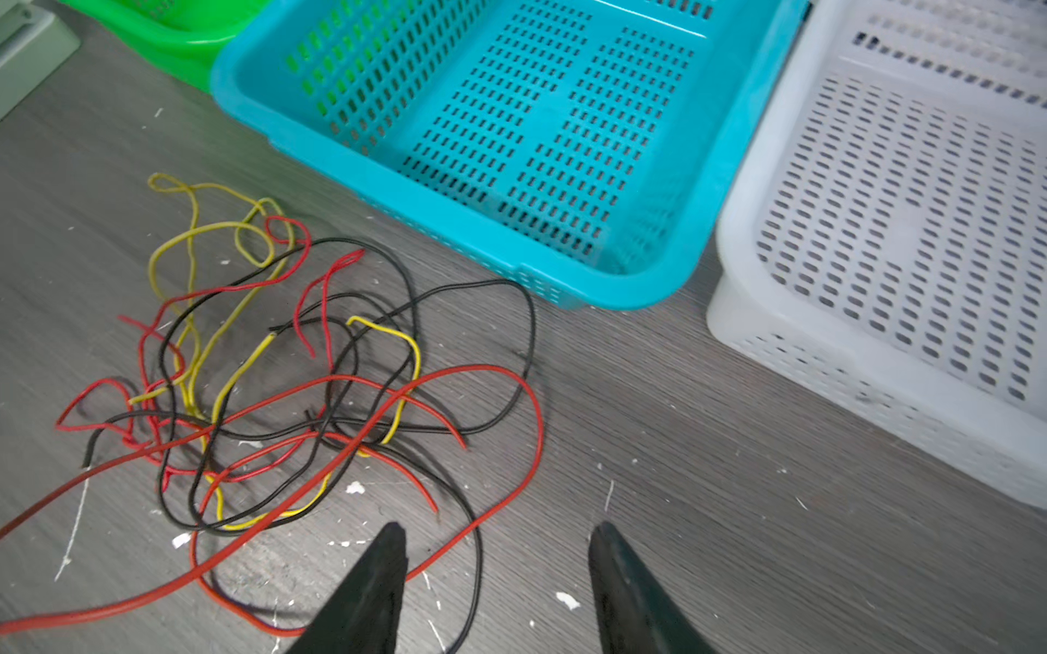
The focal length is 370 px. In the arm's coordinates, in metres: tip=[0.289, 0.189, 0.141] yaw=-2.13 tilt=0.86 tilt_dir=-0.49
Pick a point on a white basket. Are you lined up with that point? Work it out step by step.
White basket: at (881, 235)
Where the gripper would land if it went straight down: (521, 513)
Error right in the picture ≈ 0.255 m
Error up in the picture ≈ 0.170 m
Picture right, in the arm's axes = (cos(yaw), sin(yaw)) = (cos(-2.13), sin(-2.13)) = (-0.531, -0.848)
Picture up, in the arm's axes = (-sin(yaw), cos(yaw)) = (0.848, -0.531)
Move = error right × picture right + error up × picture up = 0.255 × (-0.531, -0.848) + 0.170 × (0.848, -0.531) = (0.009, -0.307) m
Target = tip + move = (0.289, 0.189) + (0.009, -0.307) = (0.298, -0.118) m
Distance to move = √(0.009² + (-0.307)²) = 0.307 m
Lined up (within 0.02 m)? 0.307 ≥ 0.02, so no
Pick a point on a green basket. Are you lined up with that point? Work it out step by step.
Green basket: at (187, 46)
Where the gripper would land if it went straight down: (521, 513)
Error right in the picture ≈ -0.189 m
Error up in the picture ≈ 0.232 m
Picture right, in the arm's axes = (cos(yaw), sin(yaw)) = (cos(-2.13), sin(-2.13)) = (-0.531, -0.848)
Picture up, in the arm's axes = (-sin(yaw), cos(yaw)) = (0.848, -0.531)
Move = error right × picture right + error up × picture up = -0.189 × (-0.531, -0.848) + 0.232 × (0.848, -0.531) = (0.297, 0.037) m
Target = tip + move = (0.289, 0.189) + (0.297, 0.037) = (0.586, 0.226) m
Distance to move = √(0.297² + 0.037²) = 0.299 m
Lined up (within 0.02 m)? 0.299 ≥ 0.02, so no
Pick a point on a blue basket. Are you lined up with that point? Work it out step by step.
Blue basket: at (543, 128)
Where the gripper would land if it went straight down: (521, 513)
Error right in the picture ≈ 0.020 m
Error up in the picture ≈ 0.265 m
Picture right, in the arm's axes = (cos(yaw), sin(yaw)) = (cos(-2.13), sin(-2.13)) = (-0.531, -0.848)
Picture up, in the arm's axes = (-sin(yaw), cos(yaw)) = (0.848, -0.531)
Move = error right × picture right + error up × picture up = 0.020 × (-0.531, -0.848) + 0.265 × (0.848, -0.531) = (0.214, -0.158) m
Target = tip + move = (0.289, 0.189) + (0.214, -0.158) = (0.503, 0.031) m
Distance to move = √(0.214² + (-0.158)²) = 0.266 m
Lined up (within 0.02 m)? 0.266 ≥ 0.02, so no
